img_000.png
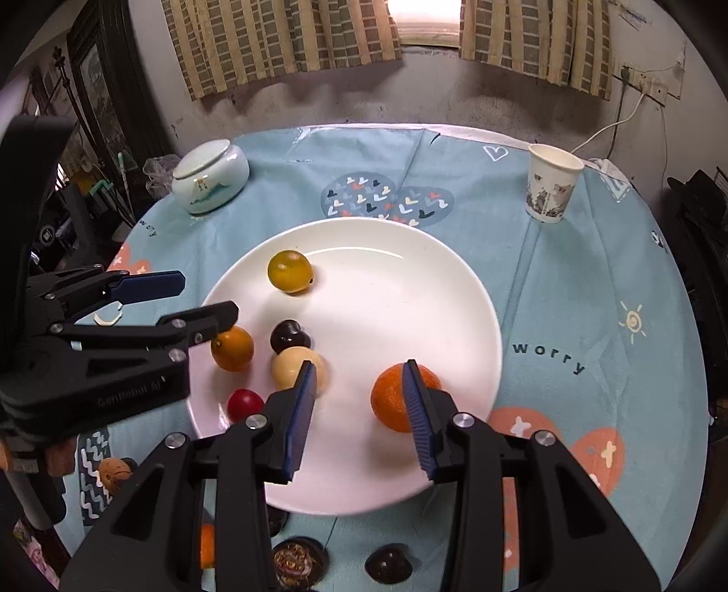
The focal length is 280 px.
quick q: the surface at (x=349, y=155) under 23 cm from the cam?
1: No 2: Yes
1

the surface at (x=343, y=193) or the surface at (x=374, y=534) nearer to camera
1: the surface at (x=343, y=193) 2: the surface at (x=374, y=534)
2

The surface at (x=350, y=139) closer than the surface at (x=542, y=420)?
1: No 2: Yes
1

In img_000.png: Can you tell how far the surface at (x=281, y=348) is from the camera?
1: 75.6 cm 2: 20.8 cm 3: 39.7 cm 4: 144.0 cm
2

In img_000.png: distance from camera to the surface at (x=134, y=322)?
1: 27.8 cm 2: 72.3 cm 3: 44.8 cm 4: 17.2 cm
1

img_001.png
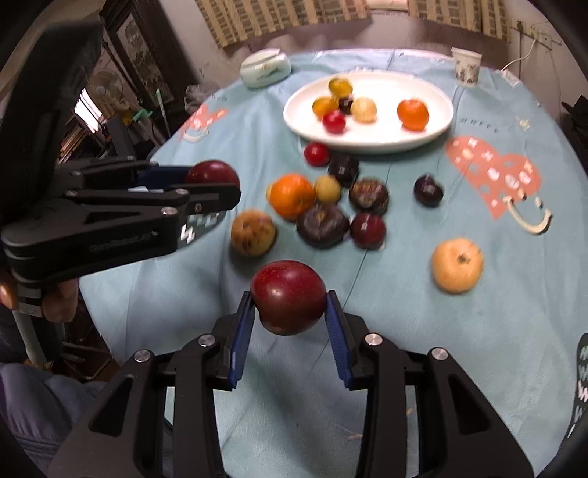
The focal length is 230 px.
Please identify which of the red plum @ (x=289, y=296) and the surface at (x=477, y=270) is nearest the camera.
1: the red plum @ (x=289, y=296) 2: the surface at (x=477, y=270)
1

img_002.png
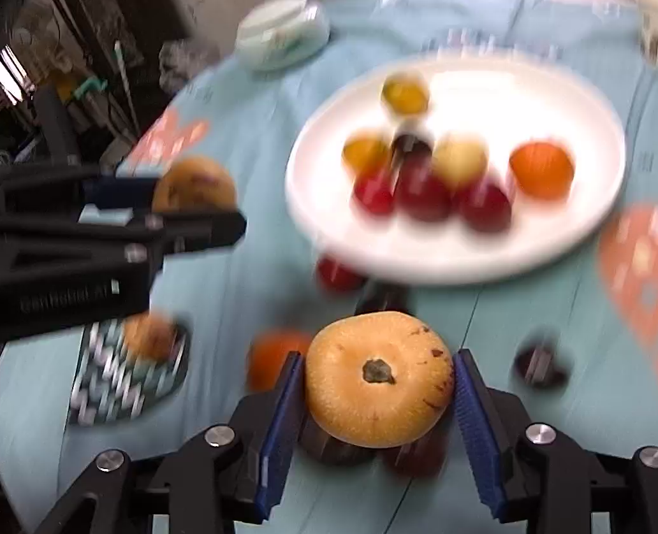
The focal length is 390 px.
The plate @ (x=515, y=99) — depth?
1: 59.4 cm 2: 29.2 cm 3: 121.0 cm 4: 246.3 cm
2

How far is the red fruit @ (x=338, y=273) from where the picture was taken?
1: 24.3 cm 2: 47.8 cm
1

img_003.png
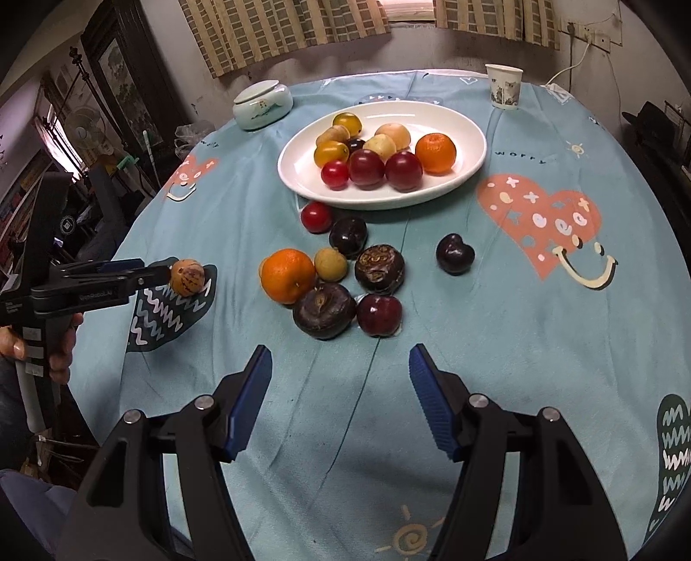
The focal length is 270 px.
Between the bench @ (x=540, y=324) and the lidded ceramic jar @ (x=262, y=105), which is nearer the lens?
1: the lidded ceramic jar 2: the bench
2

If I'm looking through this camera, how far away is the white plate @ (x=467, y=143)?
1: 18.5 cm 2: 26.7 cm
2

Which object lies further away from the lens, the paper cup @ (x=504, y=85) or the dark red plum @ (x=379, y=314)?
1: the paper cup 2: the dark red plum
1

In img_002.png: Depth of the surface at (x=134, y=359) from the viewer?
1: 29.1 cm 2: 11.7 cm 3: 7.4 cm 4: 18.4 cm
1

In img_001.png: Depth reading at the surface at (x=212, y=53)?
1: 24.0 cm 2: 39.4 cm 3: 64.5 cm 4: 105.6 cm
4

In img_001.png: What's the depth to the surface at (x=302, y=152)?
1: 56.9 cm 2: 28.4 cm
2

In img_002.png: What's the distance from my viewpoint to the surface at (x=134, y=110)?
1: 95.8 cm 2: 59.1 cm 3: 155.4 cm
3

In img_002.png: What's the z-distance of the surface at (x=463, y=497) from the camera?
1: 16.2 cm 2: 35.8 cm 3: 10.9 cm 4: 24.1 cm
1

